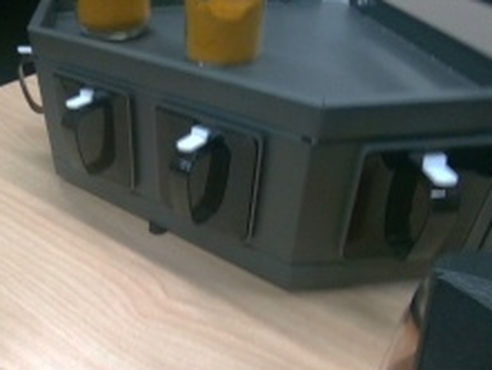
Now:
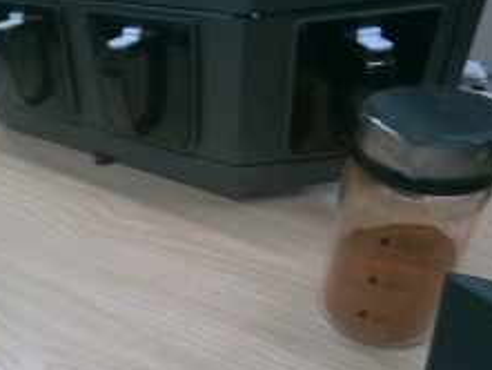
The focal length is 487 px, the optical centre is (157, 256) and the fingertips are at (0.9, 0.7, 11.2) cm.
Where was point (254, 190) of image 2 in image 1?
[305, 284]
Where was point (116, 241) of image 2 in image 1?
[168, 328]
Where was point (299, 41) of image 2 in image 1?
[364, 165]
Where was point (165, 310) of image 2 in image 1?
out of view
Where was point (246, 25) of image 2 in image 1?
[313, 148]
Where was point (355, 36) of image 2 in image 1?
[420, 163]
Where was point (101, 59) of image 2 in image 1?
[166, 147]
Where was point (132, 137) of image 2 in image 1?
[190, 222]
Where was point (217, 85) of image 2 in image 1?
[278, 193]
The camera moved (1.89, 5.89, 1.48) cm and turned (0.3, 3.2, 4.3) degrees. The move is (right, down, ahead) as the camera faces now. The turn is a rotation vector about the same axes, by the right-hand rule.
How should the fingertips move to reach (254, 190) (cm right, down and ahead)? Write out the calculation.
In image 1: (305, 284)
Lens distortion: small
Without the rotation = (305, 284) rotated by (-0.3, -3.2, -4.3) degrees = (278, 276)
Disparity in y = 276 - 190 = 86 px
Pixels from centre = 276 - 256 = 20 px
Depth = (focal length × move down - pixels from centre × move ahead) / disparity = (487 × 5.89 - 20 × 1.48) / 86 = (2868.43 - 29.6) / 86 = 2838.83 / 86 = 33.0 cm
Right of the camera = (x - centre x) × depth / focal length = (254 - 157) × 33.0 / 487 = 6.6 cm
Down from the camera = (y - centre y) × depth / focal length = (190 - 256) × 33.0 / 487 = -4.5 cm
Offset = (right, down, depth) - fingertips = (6.6, -4.5, 33.0) - (0.9, 0.7, 11.2) = (5.7, -5.2, 21.8) cm
Is that point where the fingertips would close? no
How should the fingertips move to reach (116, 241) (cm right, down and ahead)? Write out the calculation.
In image 1: (168, 328)
Lens distortion: small
Without the rotation = (168, 328) rotated by (-0.3, -3.2, -4.3) degrees = (146, 331)
Disparity in y = 331 - 241 = 90 px
Pixels from centre = 331 - 256 = 75 px
Depth = (focal length × move down - pixels from centre × move ahead) / disparity = (487 × 5.89 - 75 × 1.48) / 90 = (2868.43 - 111) / 90 = 2757.43 / 90 = 30.6 cm
Right of the camera = (x - centre x) × depth / focal length = (116 - 157) × 30.6 / 487 = -2.6 cm
Down from the camera = (y - centre y) × depth / focal length = (241 - 256) × 30.6 / 487 = -0.9 cm
Offset = (right, down, depth) - fingertips = (-2.6, -0.9, 30.6) - (0.9, 0.7, 11.2) = (-3.5, -1.6, 19.4) cm
Is that point where the fingertips would close? no
